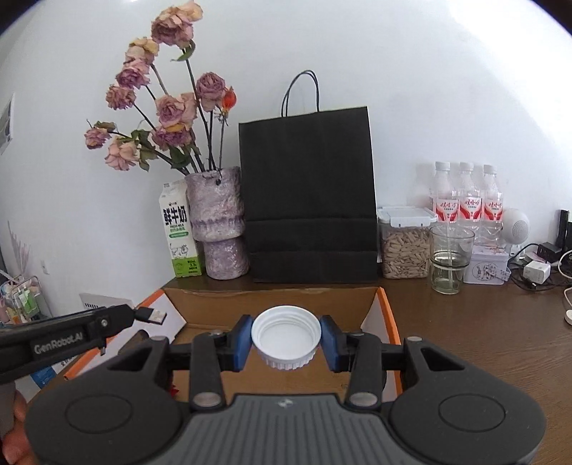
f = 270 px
Question: If the arm must approach the flat usb plug from the side without crossing over the white bottle cap at (285,336) in the image, should it come from the right or left?
Answer: left

Question: If the robot grabbed the flat usb plug when it meant to grab the white bottle cap at (285,336), did it err to the right or left?
Answer: left

Question: Pulling the milk carton at (181,236) toward the side edge of the photo it's closest to: right or left?
Answer: left

